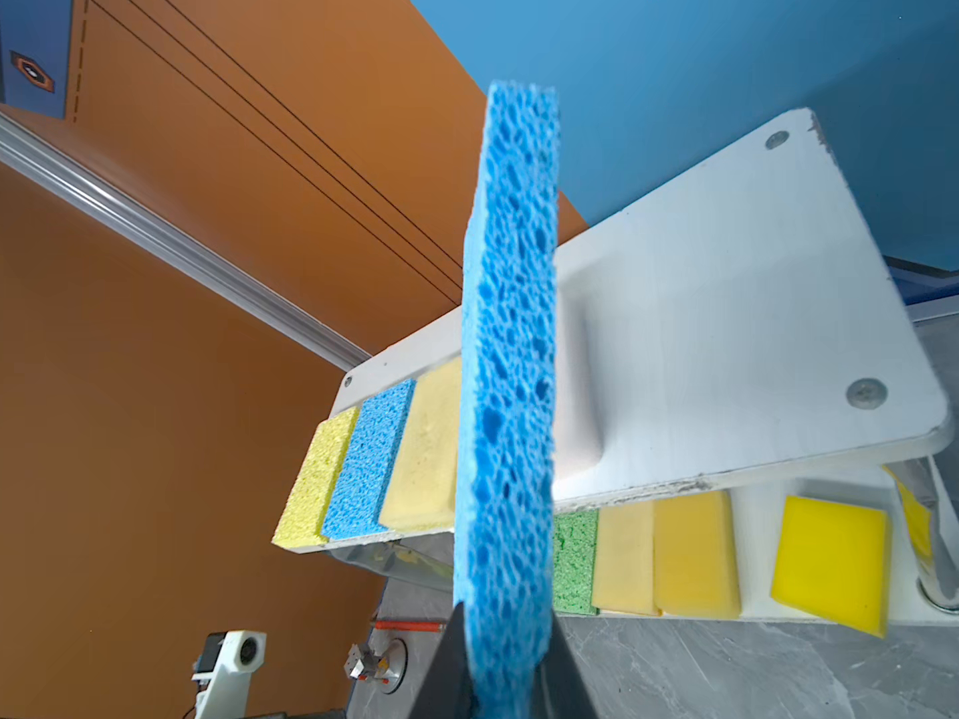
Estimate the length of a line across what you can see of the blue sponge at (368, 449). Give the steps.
Physical size ≈ 12.1 cm
Edges: (352, 537), (380, 393)
Apparent size = √((380 - 352)² + (537 - 393)²) = 147 px
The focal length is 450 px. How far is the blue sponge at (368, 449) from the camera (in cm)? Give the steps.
Distance from the camera = focal length × physical size / apparent size = 450 × 12.1 / 147 = 37.0 cm
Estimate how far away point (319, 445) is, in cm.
46.3
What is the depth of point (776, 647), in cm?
42.5
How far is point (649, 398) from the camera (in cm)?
23.3
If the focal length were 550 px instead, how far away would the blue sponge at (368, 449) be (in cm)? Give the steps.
Distance from the camera = focal length × physical size / apparent size = 550 × 12.1 / 147 = 45.3 cm
